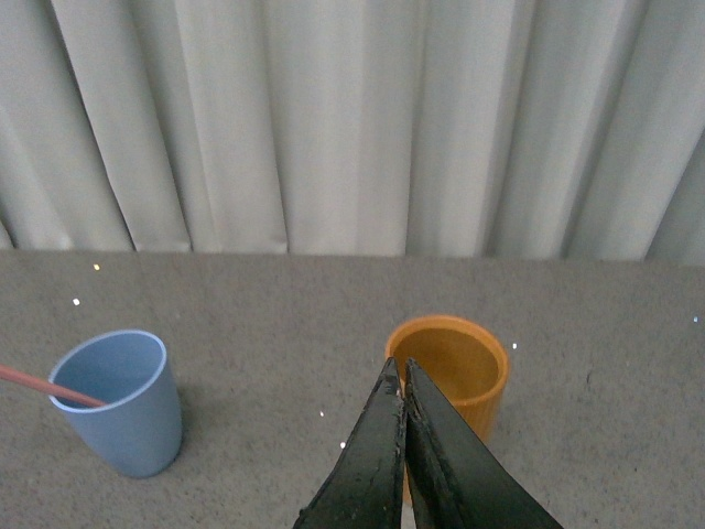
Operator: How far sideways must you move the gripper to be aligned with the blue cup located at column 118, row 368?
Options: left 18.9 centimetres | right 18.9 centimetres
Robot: left 18.9 centimetres
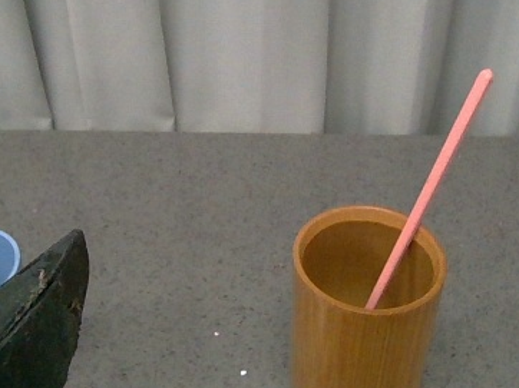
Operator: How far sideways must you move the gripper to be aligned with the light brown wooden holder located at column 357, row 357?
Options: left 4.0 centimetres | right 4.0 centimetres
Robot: right 4.0 centimetres
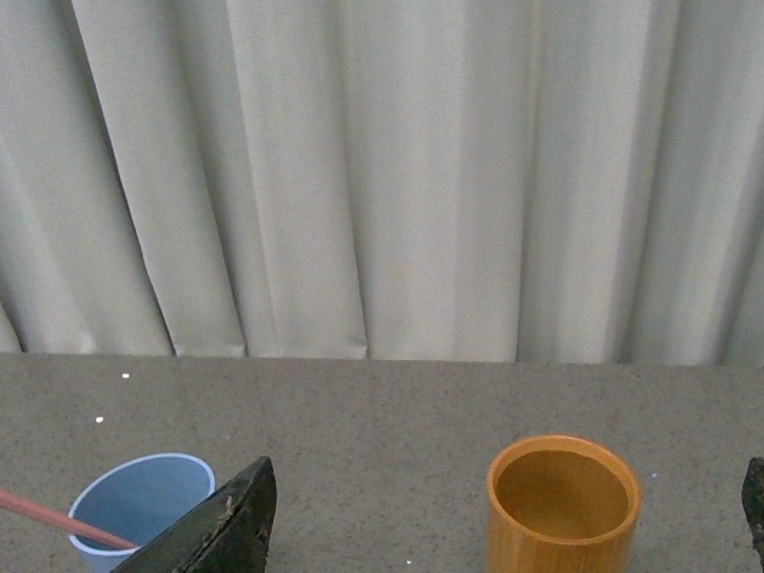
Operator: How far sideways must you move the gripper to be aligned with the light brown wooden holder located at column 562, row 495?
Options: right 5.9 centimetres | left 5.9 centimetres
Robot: right 5.9 centimetres
